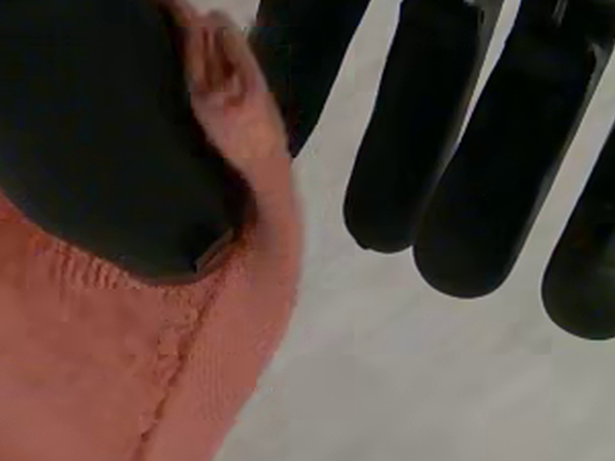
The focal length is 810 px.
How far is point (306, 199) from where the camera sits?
1.658ft

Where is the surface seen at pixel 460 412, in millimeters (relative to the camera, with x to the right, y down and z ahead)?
(90, 107, 463)

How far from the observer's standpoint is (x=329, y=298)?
490 mm

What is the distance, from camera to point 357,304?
1.597ft

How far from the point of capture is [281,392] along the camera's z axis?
48.0 cm

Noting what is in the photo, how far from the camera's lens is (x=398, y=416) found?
467 mm

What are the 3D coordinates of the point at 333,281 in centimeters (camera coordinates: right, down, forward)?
(1.6, 3.2, 49.2)

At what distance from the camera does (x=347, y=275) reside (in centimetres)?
49.2

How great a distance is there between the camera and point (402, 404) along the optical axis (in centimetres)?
46.9

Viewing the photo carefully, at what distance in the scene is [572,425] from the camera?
453 millimetres

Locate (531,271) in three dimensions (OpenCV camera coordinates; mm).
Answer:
(134, 25, 478)

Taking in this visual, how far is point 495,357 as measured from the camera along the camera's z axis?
18.45 inches
